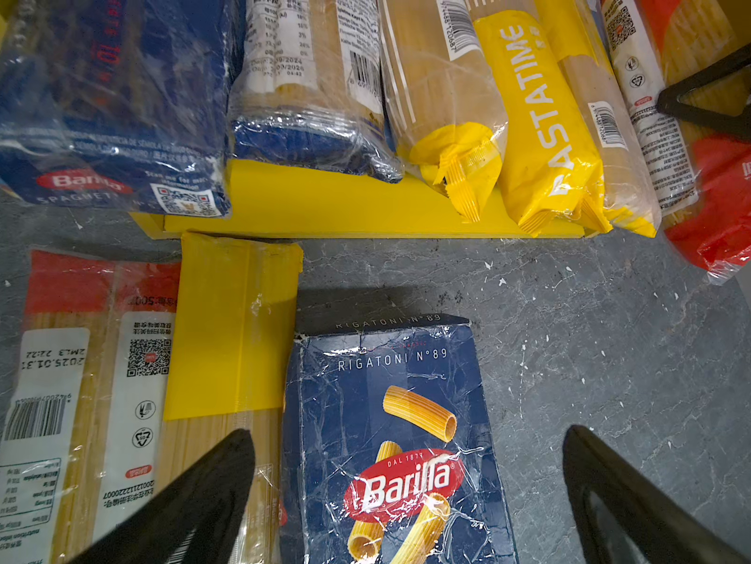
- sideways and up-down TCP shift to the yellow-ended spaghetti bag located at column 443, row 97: right by 19 millimetres, up by 88 millimetres
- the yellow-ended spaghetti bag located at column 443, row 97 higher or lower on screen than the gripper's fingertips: higher
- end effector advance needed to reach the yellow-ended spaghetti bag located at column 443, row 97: 119 millimetres
